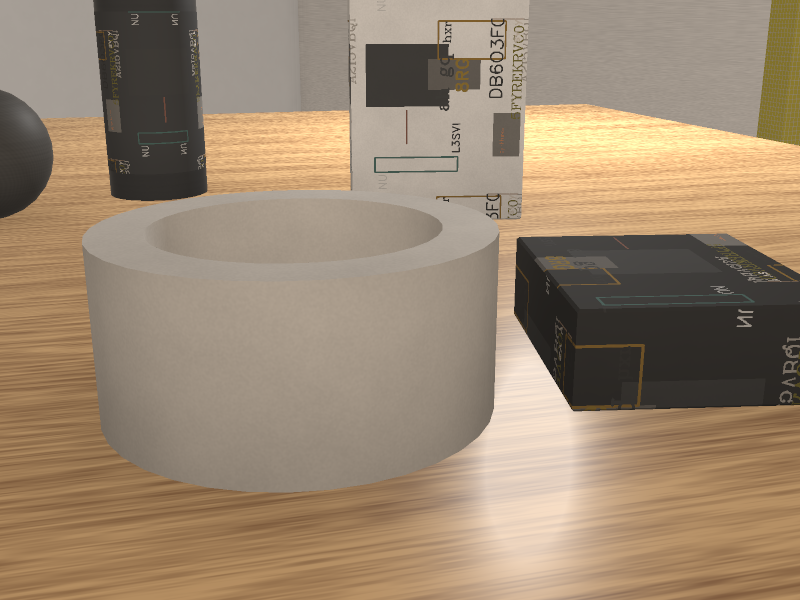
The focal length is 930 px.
distance between the point at [73, 88] and the box located at [660, 320]	334.8 centimetres
lens-to-box located at [660, 320] distance	23.8 centimetres
the point at [191, 31] z distance from camera	51.7 centimetres
3D distance between the point at [146, 322] and the point at [110, 306]	1.3 centimetres
camera range to the point at [146, 322]	20.0 centimetres
deeper of the point at [567, 120] and the point at [73, 88]	The point at [73, 88]
